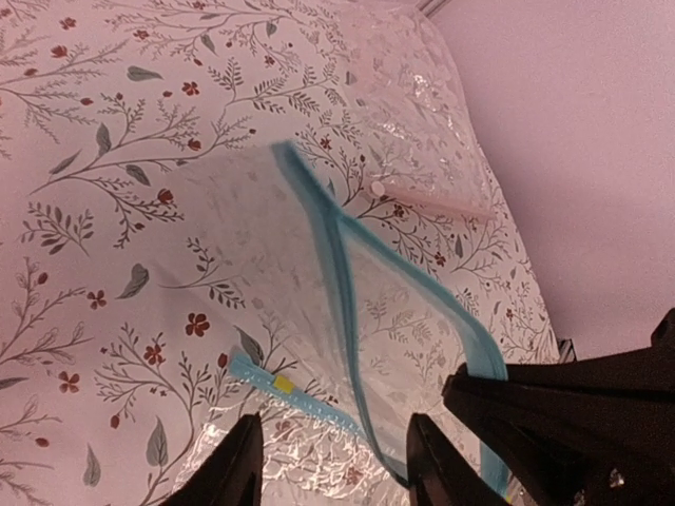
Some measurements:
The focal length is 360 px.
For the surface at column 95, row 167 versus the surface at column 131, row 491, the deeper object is the surface at column 95, row 167.
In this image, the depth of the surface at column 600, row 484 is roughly 3.0 inches.
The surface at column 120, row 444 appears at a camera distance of 6.5 inches.
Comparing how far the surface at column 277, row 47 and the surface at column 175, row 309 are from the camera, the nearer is the surface at column 175, row 309.
